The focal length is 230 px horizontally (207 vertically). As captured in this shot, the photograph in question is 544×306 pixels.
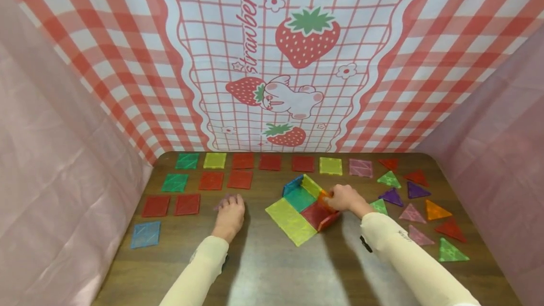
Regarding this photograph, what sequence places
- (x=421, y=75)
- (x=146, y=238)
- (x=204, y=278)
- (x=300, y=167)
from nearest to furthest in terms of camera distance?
1. (x=204, y=278)
2. (x=421, y=75)
3. (x=146, y=238)
4. (x=300, y=167)

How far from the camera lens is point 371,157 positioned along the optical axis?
0.86 metres

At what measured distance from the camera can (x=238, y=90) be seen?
592 millimetres

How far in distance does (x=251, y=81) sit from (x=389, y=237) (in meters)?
0.47

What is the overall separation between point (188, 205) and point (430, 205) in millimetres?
733

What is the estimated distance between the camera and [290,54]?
1.595 feet

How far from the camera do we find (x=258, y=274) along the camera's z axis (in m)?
0.59

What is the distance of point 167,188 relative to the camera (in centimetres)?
74.8

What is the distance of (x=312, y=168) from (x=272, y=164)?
14.2cm

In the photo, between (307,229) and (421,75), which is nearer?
(421,75)

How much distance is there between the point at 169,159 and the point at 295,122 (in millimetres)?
487

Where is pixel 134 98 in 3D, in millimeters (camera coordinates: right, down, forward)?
(-385, -171, 628)

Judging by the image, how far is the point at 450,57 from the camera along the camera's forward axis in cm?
53.4

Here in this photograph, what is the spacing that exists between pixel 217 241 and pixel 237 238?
16.4 centimetres

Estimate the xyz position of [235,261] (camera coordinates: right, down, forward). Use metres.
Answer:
(-0.097, 0.317, 0.618)

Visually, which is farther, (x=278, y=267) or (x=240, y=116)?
(x=240, y=116)

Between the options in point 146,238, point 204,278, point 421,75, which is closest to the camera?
point 204,278

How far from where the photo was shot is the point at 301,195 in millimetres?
755

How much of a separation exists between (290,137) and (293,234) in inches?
13.08

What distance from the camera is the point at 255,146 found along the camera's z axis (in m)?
0.83

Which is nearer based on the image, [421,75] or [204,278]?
[204,278]

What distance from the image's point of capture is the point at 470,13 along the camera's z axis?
0.46 metres

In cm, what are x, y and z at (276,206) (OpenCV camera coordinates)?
(1.3, 18.2, 71.6)
